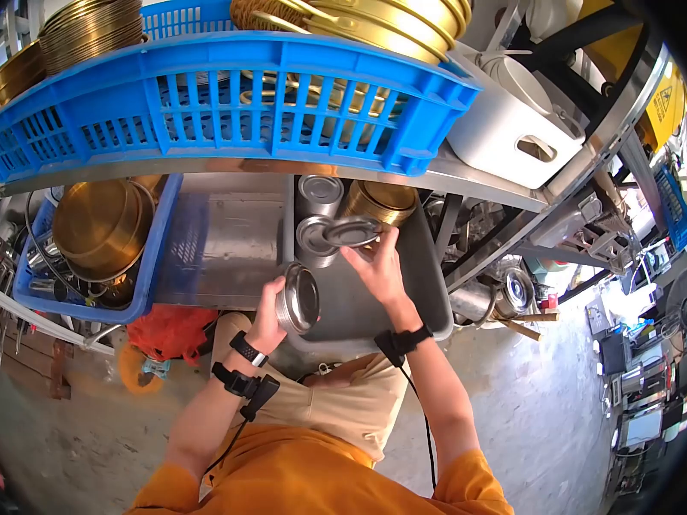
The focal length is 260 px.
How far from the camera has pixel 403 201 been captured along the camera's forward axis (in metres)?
0.654

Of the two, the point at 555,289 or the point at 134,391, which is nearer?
the point at 134,391

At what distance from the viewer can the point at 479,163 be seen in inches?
11.17

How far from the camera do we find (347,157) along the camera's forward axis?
217 mm

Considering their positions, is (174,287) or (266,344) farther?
(174,287)

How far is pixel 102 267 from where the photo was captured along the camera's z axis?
0.413m

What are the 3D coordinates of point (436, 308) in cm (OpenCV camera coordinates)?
(21.5, 11.5, 57.1)

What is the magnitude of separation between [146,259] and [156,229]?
0.228ft

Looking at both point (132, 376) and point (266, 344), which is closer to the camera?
point (266, 344)

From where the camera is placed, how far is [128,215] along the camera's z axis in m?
0.383

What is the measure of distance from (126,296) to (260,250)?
369 millimetres

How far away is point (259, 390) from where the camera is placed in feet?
1.183

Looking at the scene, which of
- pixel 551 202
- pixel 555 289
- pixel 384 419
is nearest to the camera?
pixel 551 202

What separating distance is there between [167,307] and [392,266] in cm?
68.5

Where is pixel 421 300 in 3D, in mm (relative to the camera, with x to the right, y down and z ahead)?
(201, 109, 649)

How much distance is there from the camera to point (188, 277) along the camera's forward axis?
640 millimetres

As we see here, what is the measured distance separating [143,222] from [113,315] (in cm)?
23.6

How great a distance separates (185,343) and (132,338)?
22.0 centimetres

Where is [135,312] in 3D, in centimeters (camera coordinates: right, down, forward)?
(-36.8, 9.9, 35.5)

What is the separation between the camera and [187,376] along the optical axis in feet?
2.794

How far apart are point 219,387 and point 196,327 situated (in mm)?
467

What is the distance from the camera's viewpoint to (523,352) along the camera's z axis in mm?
1369

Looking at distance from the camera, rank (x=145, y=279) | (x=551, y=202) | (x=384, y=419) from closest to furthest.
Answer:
(x=551, y=202) < (x=145, y=279) < (x=384, y=419)
